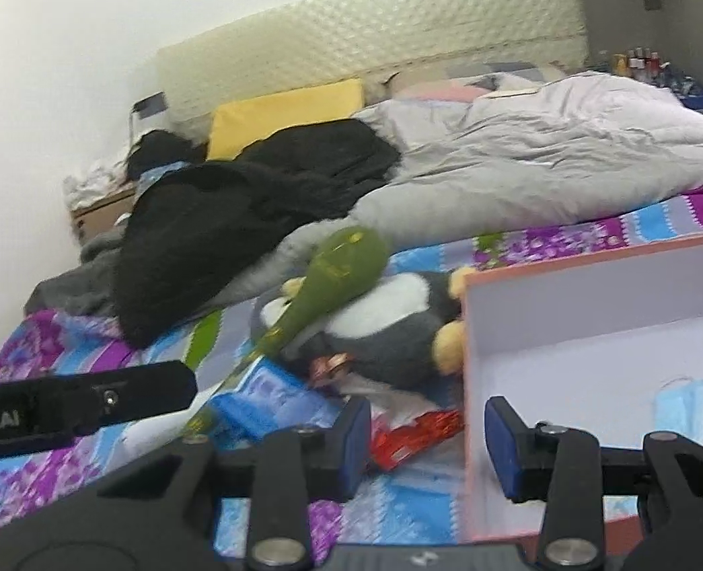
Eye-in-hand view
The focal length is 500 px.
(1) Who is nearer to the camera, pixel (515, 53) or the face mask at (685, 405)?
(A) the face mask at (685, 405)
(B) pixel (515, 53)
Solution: (A) the face mask at (685, 405)
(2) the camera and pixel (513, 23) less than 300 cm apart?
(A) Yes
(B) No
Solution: (A) Yes
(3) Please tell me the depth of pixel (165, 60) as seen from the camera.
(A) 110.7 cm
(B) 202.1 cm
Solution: (B) 202.1 cm
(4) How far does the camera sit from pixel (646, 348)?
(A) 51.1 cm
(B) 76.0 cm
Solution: (A) 51.1 cm
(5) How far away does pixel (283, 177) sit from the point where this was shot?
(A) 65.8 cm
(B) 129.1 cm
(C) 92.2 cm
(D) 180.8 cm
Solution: (C) 92.2 cm
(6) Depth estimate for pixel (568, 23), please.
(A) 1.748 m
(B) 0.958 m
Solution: (A) 1.748 m
